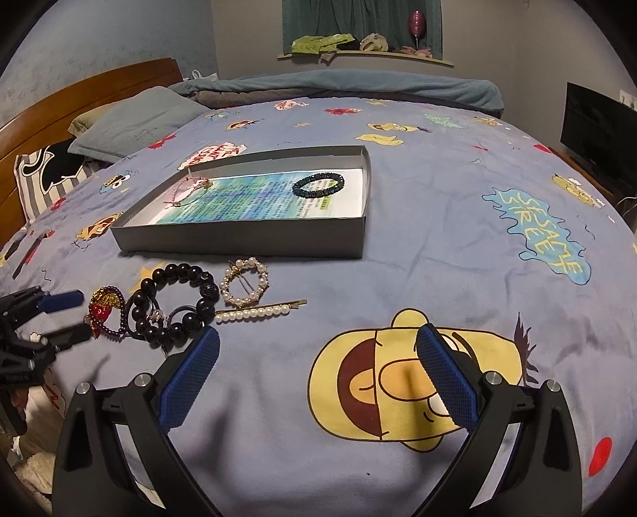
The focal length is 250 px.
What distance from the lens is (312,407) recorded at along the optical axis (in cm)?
11.9

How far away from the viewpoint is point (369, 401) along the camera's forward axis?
0.117 metres

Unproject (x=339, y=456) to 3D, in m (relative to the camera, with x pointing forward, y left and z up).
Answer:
(0.100, -0.013, -0.105)

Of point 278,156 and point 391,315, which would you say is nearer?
point 391,315

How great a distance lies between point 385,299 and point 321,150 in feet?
0.790

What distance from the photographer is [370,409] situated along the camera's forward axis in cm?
11.4

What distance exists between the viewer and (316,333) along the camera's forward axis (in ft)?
0.483

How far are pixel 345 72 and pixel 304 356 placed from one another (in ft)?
4.229

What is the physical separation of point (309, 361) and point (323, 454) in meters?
0.057

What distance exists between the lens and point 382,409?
0.113 meters

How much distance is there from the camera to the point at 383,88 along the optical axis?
0.921m

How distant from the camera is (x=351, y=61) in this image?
1660 millimetres

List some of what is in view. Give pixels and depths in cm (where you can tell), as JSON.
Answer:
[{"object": "pearl hairpin", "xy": [259, 310], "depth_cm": 16.1}, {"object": "pink string bracelet", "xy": [187, 190]}, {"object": "grey shallow box", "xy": [255, 239], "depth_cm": 18.6}, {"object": "big black bead bracelet", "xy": [175, 298]}, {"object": "folded blanket", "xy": [339, 86], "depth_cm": 96.7}, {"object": "wooden headboard", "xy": [80, 96]}]

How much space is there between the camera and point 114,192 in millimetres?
429

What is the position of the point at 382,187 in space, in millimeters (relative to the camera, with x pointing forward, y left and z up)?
(275, -80, 87)

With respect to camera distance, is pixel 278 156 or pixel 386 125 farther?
pixel 386 125

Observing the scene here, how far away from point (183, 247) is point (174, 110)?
1153mm
